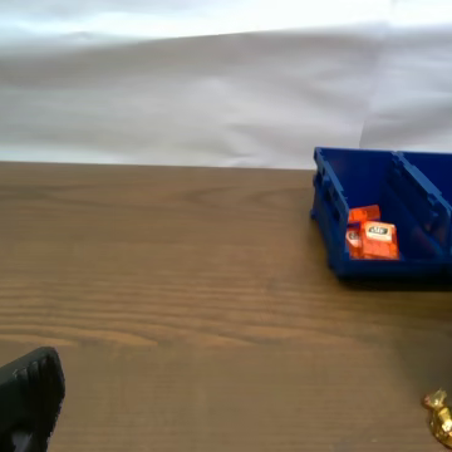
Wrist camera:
the gold candy at [443, 425] lateral displacement - 0.12 metres right
TCP vertical move in camera frame for the gold candy at [443, 425] - down
sideways move to the orange box at [379, 236] - 0.11 metres right
